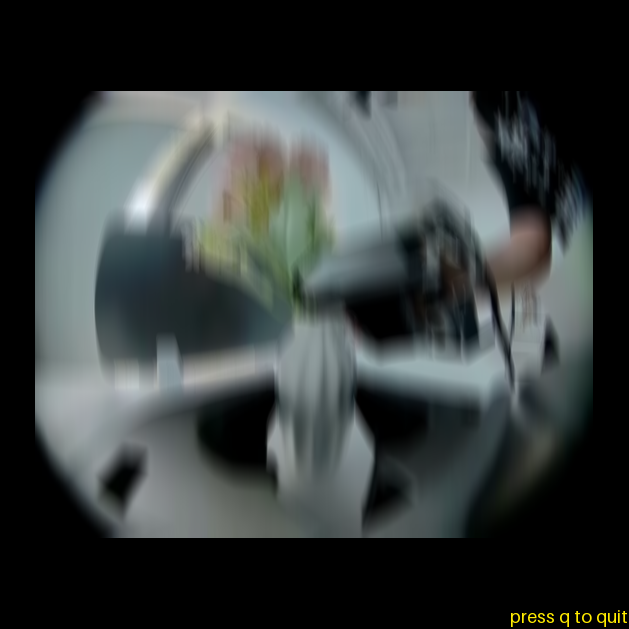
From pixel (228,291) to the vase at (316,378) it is 221mm.
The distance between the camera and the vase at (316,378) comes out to 66mm.
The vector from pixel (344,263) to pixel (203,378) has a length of 269mm.
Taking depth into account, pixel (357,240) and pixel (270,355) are 285mm apart.
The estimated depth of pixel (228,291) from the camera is 208mm.
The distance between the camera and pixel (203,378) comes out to 174mm.
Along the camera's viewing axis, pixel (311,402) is 65mm out.
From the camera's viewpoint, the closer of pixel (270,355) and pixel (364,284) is pixel (364,284).
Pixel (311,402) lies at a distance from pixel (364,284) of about 71mm.
